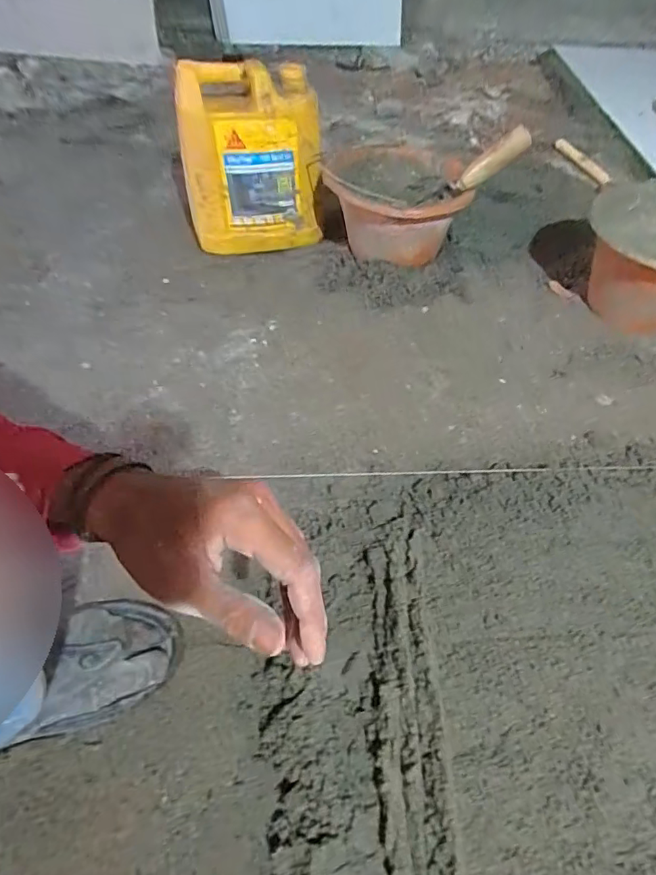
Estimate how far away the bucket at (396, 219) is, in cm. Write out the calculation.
Opposite edges: (331, 191), (475, 192)
Real size ≈ 26.0 cm
Size in pixels = √((475 − 331)² + (192 − 191)²) = 144 px
Focal length ≈ 510 px
Distance from the camera = focal length × real size ÷ size in pixels = 510 × 26.0 ÷ 144 = 92.1 cm
